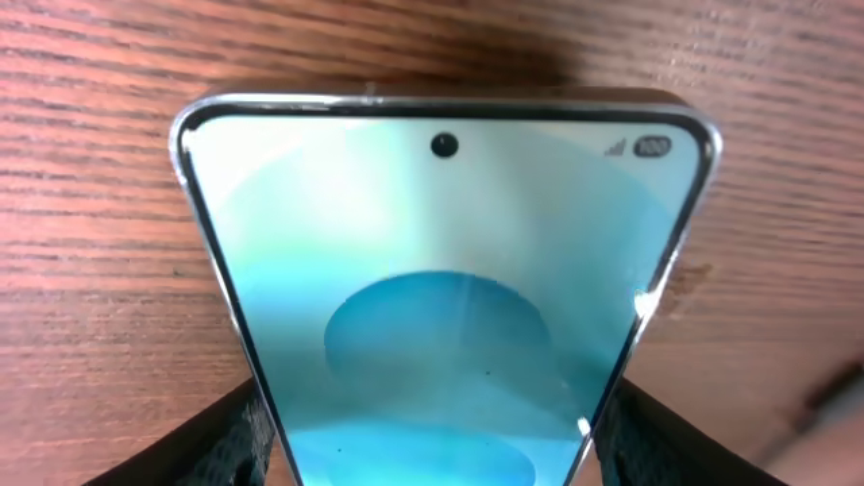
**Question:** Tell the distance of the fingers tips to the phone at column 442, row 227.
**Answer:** 2.0in

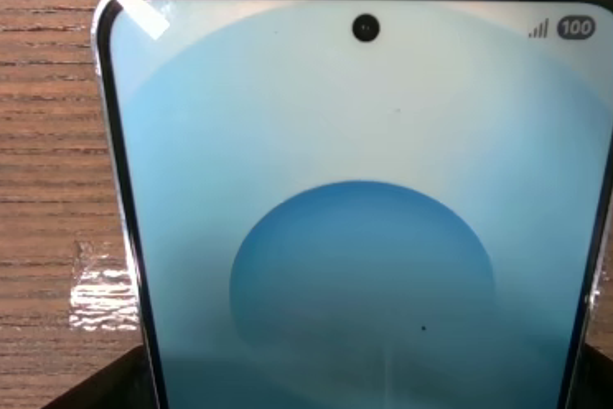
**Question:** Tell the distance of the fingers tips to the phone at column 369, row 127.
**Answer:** 2.0in

